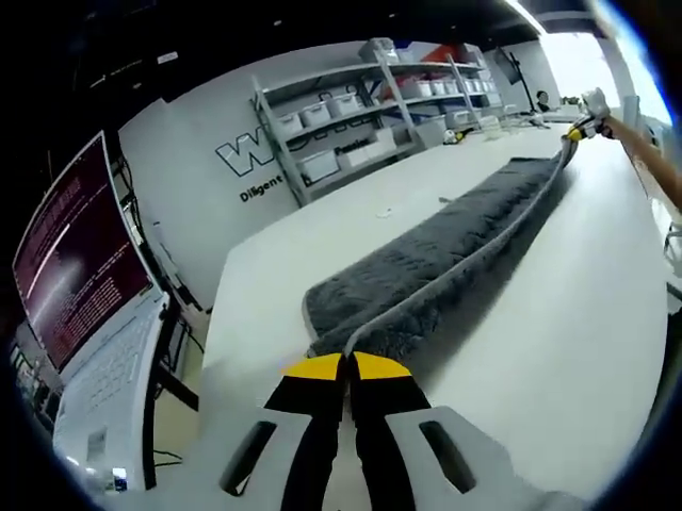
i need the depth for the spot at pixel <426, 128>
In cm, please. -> 225.3
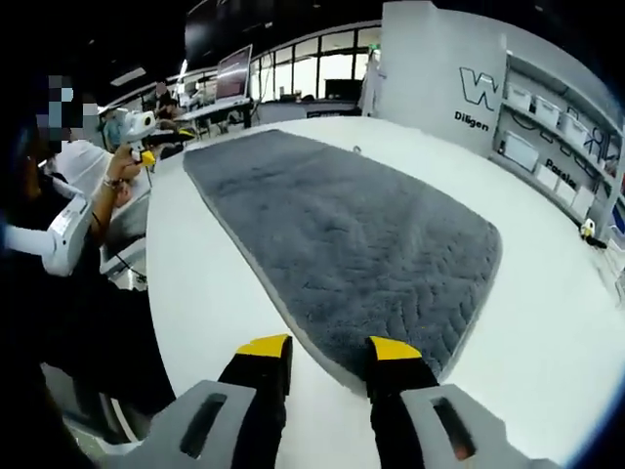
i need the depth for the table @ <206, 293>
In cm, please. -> 16.7
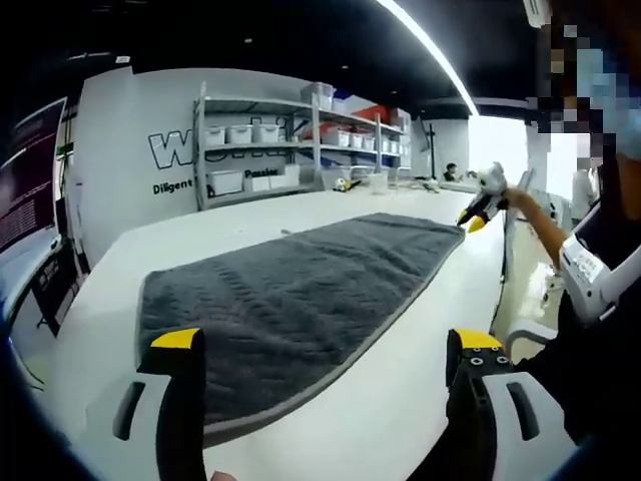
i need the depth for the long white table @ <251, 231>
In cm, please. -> 56.2
